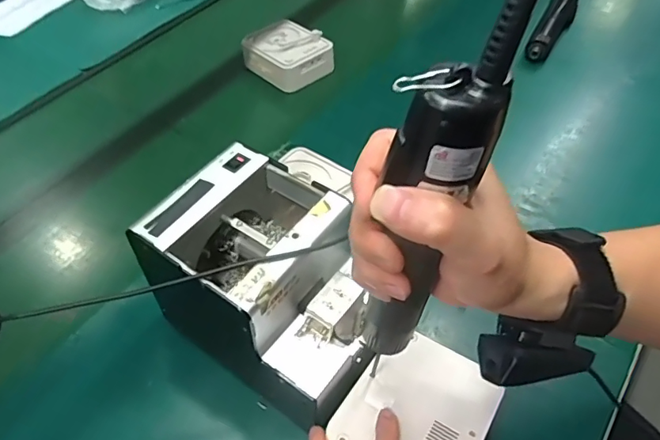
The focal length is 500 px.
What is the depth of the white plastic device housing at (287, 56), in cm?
77.9
